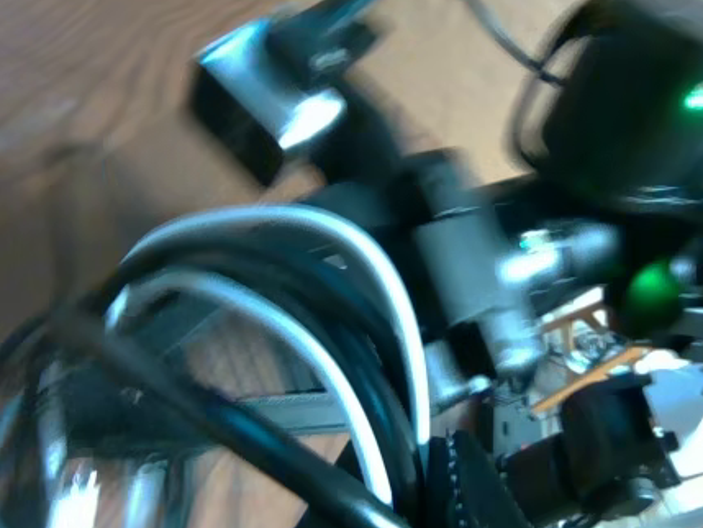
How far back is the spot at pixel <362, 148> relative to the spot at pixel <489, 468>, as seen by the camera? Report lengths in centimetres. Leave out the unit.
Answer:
9.3
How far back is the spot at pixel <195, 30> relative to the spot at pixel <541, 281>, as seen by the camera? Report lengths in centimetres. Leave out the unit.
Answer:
44.4
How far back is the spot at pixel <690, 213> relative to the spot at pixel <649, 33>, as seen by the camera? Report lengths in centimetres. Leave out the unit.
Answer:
2.7
